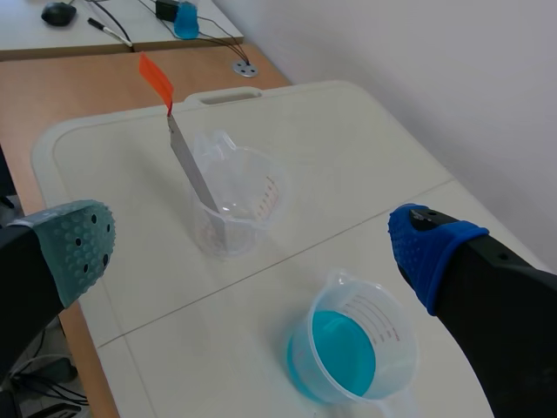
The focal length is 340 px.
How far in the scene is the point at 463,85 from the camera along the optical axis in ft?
2.071

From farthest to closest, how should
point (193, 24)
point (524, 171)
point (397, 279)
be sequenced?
point (193, 24) → point (524, 171) → point (397, 279)

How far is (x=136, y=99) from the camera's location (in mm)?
778

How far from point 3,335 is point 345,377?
28.7 centimetres

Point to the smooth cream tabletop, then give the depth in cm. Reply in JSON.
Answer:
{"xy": [348, 148], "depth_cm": 53.0}

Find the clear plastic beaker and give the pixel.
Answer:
(248,205)

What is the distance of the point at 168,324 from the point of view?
30.8 centimetres

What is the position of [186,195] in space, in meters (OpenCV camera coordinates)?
(-0.113, -0.014, 0.395)

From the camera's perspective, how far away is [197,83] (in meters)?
0.870

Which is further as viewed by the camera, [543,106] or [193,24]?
[193,24]

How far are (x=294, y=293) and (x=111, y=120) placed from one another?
30.5 centimetres

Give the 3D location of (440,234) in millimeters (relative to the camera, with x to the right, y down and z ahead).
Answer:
(41, 7, 89)

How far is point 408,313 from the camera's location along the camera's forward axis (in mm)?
388

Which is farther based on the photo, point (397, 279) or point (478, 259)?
point (397, 279)

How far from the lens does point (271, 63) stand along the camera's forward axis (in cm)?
101.7

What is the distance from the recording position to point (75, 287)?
0.309 feet

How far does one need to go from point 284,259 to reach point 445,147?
19.44 inches

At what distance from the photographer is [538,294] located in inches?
2.46

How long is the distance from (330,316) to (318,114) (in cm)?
35.0
